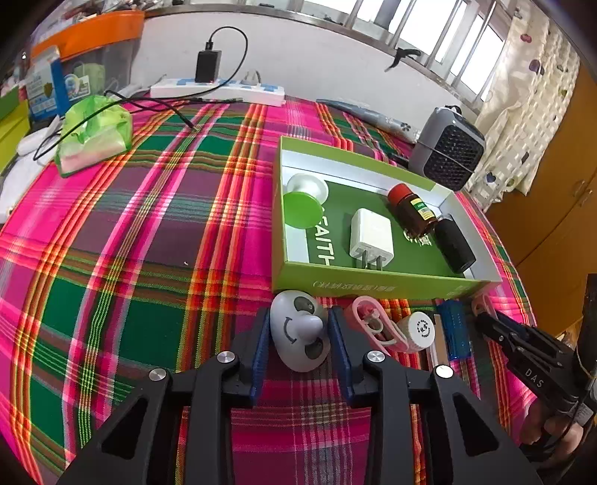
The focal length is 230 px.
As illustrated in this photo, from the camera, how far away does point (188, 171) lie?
184mm

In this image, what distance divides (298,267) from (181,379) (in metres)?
0.076

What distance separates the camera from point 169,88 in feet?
0.917

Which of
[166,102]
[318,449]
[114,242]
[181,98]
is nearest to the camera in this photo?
[318,449]

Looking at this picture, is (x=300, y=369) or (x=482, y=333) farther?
(x=482, y=333)

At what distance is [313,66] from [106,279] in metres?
0.622

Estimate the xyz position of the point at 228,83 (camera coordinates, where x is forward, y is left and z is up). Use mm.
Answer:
(322, 127, 310)

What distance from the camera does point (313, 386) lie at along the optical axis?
0.112 m

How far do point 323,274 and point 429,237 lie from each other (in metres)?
0.170

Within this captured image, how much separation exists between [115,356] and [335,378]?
0.127m

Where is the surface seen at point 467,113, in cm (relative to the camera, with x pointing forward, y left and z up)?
(54.5, -61.7, 51.1)

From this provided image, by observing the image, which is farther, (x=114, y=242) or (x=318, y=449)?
(x=114, y=242)

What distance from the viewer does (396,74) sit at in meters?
0.462

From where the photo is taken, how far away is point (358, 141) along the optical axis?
34.4cm

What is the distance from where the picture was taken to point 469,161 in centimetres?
26.2

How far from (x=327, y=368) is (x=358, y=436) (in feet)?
0.156

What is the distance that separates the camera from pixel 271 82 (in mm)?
470

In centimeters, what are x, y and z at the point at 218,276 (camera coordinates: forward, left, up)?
(13.5, 4.9, -1.4)

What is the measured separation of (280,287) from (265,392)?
0.199ft

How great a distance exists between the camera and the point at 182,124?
0.782 ft

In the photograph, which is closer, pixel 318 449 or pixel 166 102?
pixel 318 449

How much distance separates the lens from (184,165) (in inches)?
7.43

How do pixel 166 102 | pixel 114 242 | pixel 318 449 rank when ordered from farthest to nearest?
1. pixel 166 102
2. pixel 114 242
3. pixel 318 449
